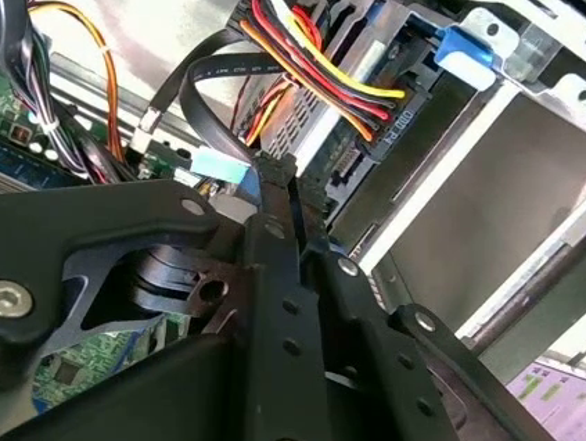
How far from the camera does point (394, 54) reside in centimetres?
18.0

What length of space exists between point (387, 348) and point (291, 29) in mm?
102

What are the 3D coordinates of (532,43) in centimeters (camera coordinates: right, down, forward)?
(6.8, -5.0, 16.5)

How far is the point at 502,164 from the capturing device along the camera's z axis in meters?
0.252

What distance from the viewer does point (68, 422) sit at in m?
0.061

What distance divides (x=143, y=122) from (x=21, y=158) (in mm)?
88

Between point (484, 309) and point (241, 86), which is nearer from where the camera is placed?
point (484, 309)

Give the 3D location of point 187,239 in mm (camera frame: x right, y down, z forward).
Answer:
(-21, 4, 106)

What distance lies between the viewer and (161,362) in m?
0.078

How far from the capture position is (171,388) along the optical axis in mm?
74

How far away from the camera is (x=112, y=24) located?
28.8cm

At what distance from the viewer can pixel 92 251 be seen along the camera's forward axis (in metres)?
0.087

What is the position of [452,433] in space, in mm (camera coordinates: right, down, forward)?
(23, 31, 82)

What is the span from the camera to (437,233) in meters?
0.274

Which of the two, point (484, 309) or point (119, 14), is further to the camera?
point (119, 14)

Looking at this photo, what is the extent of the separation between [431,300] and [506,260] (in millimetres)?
43

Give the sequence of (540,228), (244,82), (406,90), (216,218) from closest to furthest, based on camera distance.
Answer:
(216,218) < (406,90) < (540,228) < (244,82)

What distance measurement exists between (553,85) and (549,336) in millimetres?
82

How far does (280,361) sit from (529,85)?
0.130 metres

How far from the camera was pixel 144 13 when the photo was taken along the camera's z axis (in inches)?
11.34

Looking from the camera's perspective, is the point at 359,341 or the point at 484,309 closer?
the point at 359,341

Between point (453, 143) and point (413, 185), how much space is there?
1.8 cm

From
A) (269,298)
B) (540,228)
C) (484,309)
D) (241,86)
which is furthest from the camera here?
(241,86)
